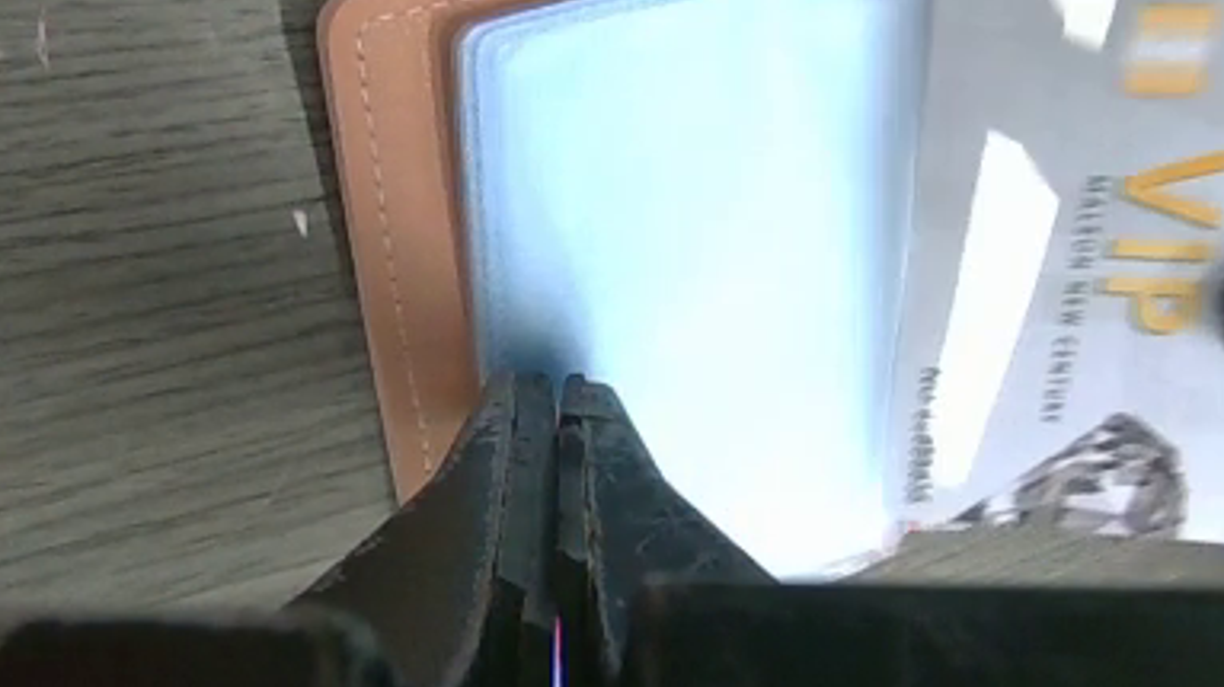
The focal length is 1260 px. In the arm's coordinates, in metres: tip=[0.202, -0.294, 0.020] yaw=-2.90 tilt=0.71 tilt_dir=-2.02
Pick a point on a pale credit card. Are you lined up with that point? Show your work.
Pale credit card: at (1139, 123)
Going straight down, the gripper lands at: (518, 385)
Gap right in the image ~ 0.068 m
Gap up in the image ~ 0.033 m
Image right, in the arm's axes = (cos(yaw), sin(yaw)) = (cos(-2.90), sin(-2.90)) = (-0.971, -0.239)
Image up, in the arm's axes = (-sin(yaw), cos(yaw)) = (0.239, -0.971)
Move = gap right * image right + gap up * image up = 0.068 * (-0.971, -0.239) + 0.033 * (0.239, -0.971) = (-0.058, -0.048) m
New position = tip + move = (0.202, -0.294) + (-0.058, -0.048) = (0.144, -0.342) m
Distance to move = sqrt((-0.058)**2 + (-0.048)**2) = 0.075 m
Lined up (within 0.02 m)? 0.075 >= 0.02, so no
